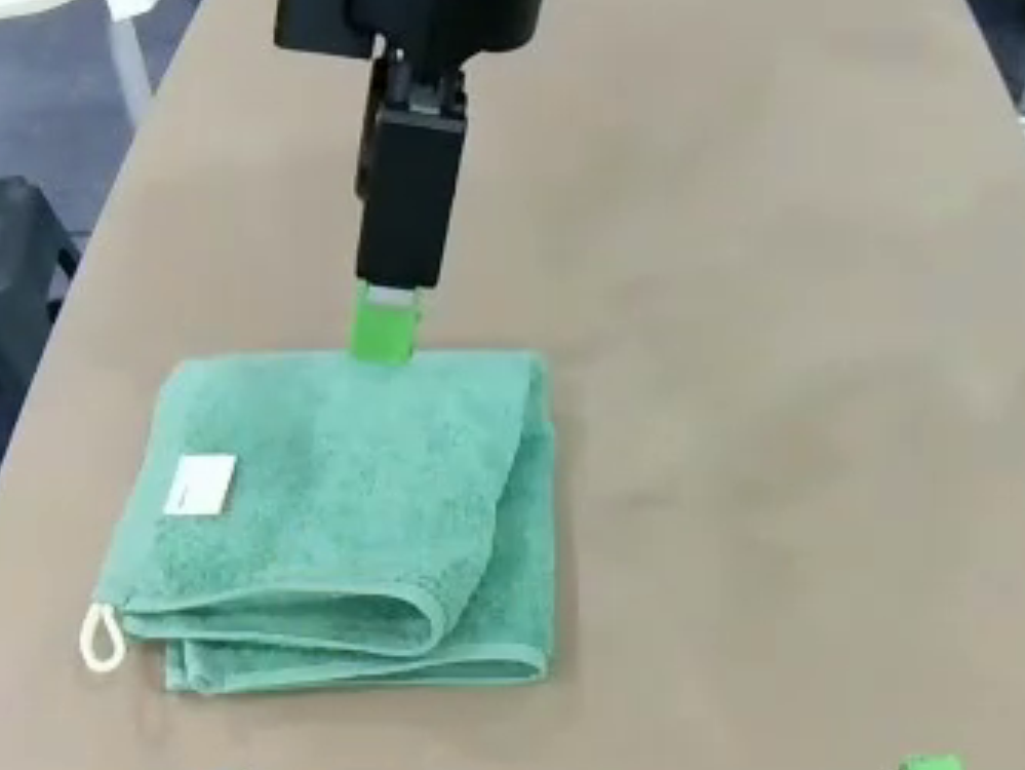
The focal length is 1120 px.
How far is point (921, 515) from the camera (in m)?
0.521
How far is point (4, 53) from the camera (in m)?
2.296
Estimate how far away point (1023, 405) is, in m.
0.561
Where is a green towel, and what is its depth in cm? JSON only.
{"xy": [377, 546], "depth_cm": 48.0}
